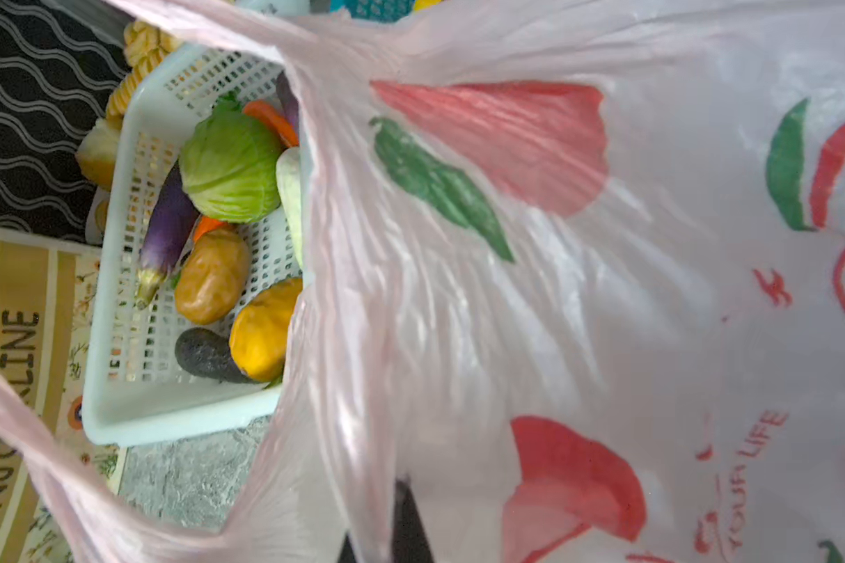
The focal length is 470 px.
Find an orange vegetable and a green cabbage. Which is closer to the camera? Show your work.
Orange vegetable: at (262, 111), depth ≈ 47.1 cm
Green cabbage: at (229, 155), depth ≈ 41.9 cm
Comparison: 41.9 < 47.1
Closer to the camera: green cabbage
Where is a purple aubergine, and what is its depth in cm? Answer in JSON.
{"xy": [173, 216], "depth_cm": 46.8}
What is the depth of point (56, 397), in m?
0.463
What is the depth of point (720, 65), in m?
0.140
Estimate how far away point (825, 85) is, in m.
0.136
